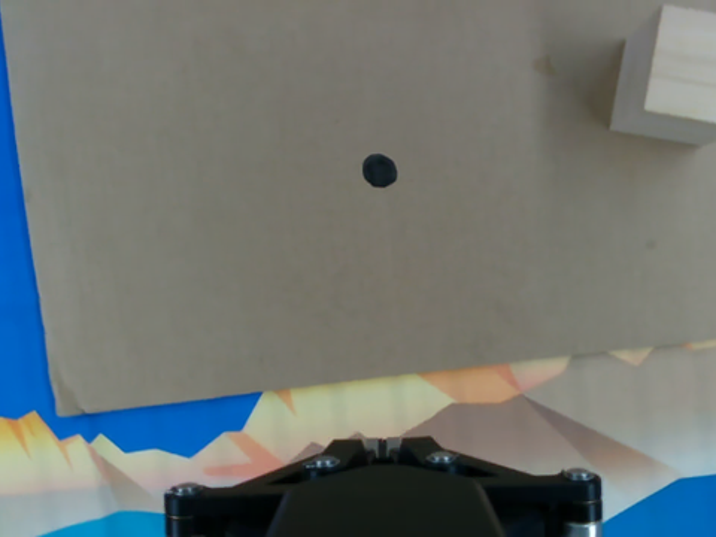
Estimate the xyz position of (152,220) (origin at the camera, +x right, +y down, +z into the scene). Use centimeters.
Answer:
(-13.2, -3.1, 44.3)

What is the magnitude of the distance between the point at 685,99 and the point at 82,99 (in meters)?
0.364

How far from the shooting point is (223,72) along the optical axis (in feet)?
1.438

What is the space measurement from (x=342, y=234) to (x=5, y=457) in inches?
10.54

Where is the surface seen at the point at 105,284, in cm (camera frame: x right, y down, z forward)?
(-16.4, 1.0, 44.7)

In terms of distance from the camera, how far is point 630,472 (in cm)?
43.6

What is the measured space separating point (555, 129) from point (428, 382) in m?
0.183

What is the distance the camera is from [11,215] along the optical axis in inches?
17.73

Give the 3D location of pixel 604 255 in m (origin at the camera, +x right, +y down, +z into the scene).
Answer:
(0.159, -0.008, 0.429)

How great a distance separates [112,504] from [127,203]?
0.199 meters

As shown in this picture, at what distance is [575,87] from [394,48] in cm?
11.8

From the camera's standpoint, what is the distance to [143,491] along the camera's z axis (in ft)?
1.485

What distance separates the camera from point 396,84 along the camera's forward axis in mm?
433

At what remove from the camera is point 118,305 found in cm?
44.7

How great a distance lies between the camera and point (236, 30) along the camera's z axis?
437 millimetres

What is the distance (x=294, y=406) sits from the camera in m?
0.445

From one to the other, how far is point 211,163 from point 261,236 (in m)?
0.057

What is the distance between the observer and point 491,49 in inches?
16.89
